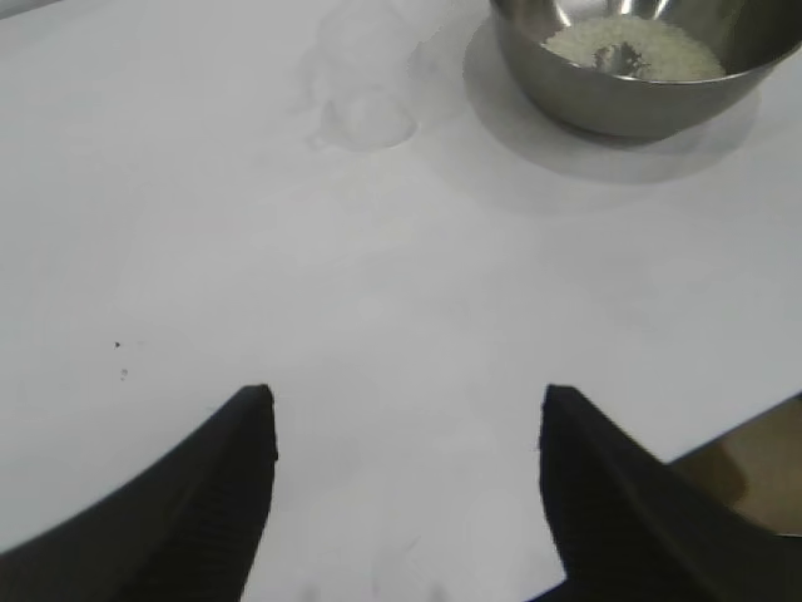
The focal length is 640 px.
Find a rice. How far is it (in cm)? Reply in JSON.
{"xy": [669, 55], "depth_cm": 48.7}
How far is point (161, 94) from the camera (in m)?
0.48
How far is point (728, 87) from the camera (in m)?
0.36
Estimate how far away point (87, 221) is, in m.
0.42
